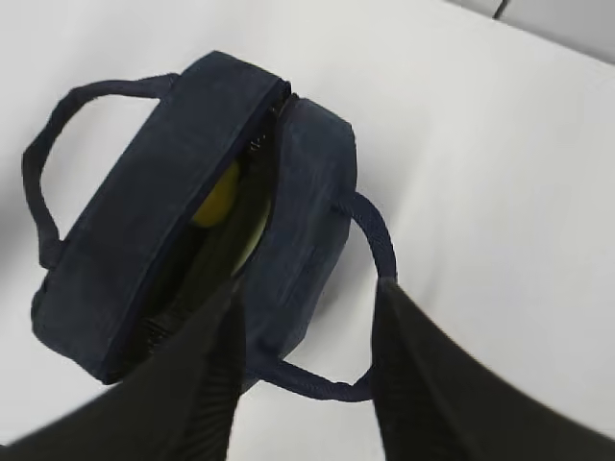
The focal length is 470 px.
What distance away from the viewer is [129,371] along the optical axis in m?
0.28

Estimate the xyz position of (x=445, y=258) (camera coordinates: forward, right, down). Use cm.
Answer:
(44.9, 12.9, 4.4)

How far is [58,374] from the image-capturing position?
0.45 metres

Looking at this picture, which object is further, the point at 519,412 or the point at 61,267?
the point at 61,267

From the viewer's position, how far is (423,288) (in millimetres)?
445

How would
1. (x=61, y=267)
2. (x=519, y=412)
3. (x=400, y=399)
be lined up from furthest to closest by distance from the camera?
(x=61, y=267)
(x=400, y=399)
(x=519, y=412)

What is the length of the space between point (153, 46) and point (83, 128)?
0.11 meters

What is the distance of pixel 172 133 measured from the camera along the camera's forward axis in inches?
10.50

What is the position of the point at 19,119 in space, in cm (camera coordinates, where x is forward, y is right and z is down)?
(49.8, -30.4, -9.8)

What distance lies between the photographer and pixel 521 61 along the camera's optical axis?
47.8cm

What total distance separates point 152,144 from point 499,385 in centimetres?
23.5

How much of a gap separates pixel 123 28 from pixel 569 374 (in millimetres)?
561

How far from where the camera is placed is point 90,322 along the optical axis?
26.6 centimetres

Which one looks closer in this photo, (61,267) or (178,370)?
(178,370)

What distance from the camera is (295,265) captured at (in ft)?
0.88

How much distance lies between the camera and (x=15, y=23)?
52.2 cm

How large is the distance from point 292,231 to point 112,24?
1.269ft
